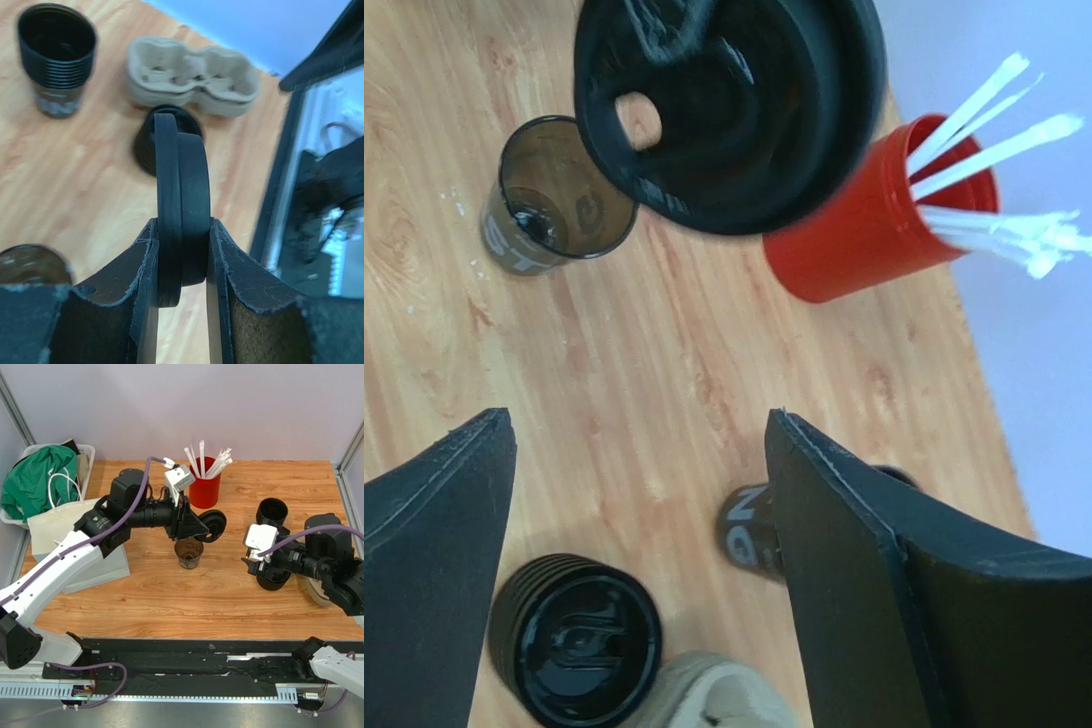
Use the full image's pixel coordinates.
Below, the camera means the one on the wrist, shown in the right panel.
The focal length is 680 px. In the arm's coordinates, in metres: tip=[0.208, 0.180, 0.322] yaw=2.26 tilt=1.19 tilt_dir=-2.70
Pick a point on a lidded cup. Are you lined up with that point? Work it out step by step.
Lidded cup: pixel (577, 655)
Going straight down, the gripper lands at: (382, 478)
Gap right in the picture: about 0.103 m
Gap up in the picture: about -0.099 m
Picture right, in the arm's axes = (cos(yaw), sin(yaw)) = (cos(2.26), sin(2.26)) = (-0.636, 0.772)
Picture up, in the arm's axes = (-sin(yaw), cos(yaw)) = (-0.772, -0.636)
Move = gap right * picture right + gap up * picture up = 0.103 * (-0.636, 0.772) + (-0.099) * (-0.772, -0.636) = (0.011, 0.142) m
Goal = tip + move = (0.208, 0.180) + (0.011, 0.142) = (0.219, 0.322) m
Distance to move = sqrt(0.011^2 + 0.142^2) = 0.142 m
Lined up (within 0.02 m)? 0.142 >= 0.02, so no
